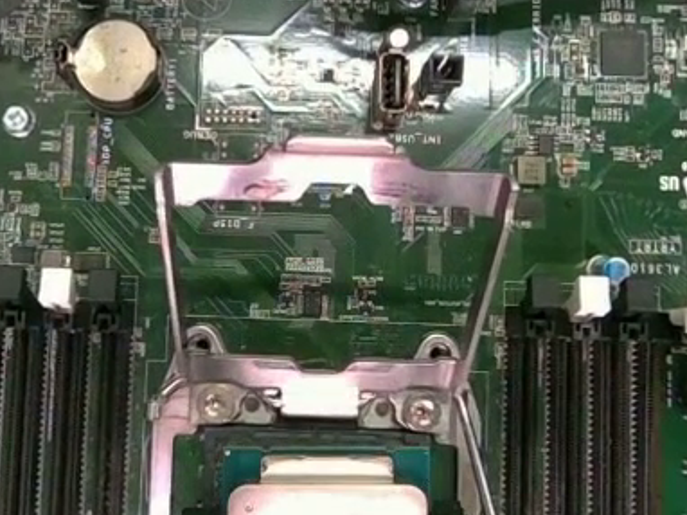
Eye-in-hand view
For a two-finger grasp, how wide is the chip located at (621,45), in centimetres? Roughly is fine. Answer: I'd put it at 1 cm.
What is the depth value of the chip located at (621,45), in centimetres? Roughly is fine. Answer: About 17 cm.
